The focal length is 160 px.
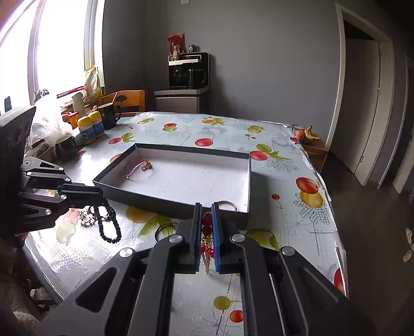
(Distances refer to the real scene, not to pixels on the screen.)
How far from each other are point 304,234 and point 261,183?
14.0cm

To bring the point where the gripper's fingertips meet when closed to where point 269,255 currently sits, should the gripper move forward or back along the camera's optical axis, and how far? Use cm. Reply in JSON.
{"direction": "back", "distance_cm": 5.9}

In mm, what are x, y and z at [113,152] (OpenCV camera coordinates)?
(-287, -54, 438)

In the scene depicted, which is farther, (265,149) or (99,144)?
(99,144)

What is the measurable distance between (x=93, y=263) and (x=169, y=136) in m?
0.440

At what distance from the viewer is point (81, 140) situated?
484 millimetres

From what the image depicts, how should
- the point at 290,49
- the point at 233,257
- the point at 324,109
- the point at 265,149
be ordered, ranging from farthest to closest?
the point at 324,109 > the point at 290,49 > the point at 265,149 > the point at 233,257

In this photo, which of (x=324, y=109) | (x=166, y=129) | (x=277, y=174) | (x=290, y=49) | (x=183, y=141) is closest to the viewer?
(x=277, y=174)

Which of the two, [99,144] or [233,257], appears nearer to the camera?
[233,257]

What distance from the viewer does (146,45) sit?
1.216m

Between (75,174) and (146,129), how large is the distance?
1.079ft

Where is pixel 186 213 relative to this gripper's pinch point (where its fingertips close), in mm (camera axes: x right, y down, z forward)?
(-28, 27, 98)

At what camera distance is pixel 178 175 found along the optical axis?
0.334m

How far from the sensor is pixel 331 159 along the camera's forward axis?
1800mm

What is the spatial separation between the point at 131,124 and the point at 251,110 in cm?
110.9

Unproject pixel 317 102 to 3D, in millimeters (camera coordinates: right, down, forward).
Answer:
(1057, -632, 1114)

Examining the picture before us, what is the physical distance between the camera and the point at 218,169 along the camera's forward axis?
13.82 inches

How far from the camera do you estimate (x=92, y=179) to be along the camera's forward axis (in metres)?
0.328

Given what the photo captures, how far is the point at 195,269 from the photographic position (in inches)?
2.59

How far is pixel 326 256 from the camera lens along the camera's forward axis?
162 millimetres

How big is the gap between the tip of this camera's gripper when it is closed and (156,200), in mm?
123

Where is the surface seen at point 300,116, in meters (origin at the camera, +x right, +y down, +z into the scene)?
(0.903, -0.499, 1.253)

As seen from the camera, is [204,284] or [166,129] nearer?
[204,284]

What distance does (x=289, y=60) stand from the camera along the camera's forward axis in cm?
100.2

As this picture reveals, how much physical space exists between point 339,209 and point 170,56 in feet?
7.086

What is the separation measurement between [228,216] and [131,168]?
265 mm

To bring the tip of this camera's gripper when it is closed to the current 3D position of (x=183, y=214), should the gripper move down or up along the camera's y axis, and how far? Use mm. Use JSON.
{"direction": "down", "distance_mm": 33}
